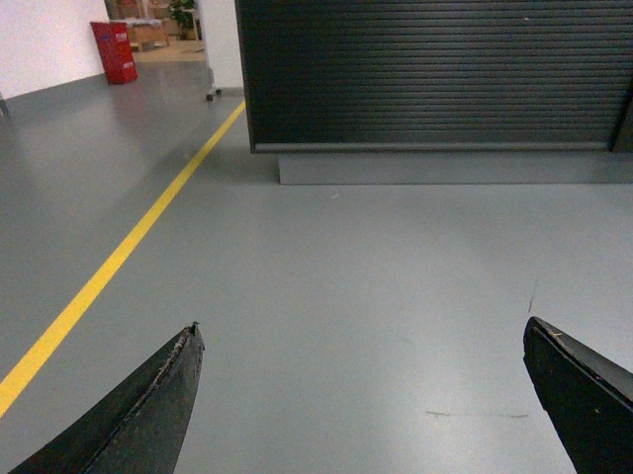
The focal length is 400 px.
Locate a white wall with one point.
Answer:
(45, 39)

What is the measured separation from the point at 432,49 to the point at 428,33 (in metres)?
0.052

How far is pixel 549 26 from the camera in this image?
49.50 inches

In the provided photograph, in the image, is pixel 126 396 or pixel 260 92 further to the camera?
pixel 260 92

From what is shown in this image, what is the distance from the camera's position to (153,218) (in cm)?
137.0

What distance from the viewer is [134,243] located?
1.238m

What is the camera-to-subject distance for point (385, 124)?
1.406 m

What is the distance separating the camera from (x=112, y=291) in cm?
103.3

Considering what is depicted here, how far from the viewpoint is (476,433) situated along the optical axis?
0.693 meters

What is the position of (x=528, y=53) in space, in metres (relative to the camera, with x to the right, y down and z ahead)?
(0.662, -0.629, 1.297)

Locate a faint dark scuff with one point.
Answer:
(475, 414)

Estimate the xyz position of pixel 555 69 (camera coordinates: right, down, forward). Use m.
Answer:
(0.765, -0.588, 1.323)

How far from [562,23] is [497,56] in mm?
208

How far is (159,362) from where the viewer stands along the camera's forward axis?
0.083 meters

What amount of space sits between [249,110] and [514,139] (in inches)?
37.63

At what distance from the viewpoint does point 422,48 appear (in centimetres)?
128.7

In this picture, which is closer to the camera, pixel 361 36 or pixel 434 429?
pixel 434 429

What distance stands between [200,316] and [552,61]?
135.9 cm

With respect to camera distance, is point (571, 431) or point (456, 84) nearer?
point (571, 431)
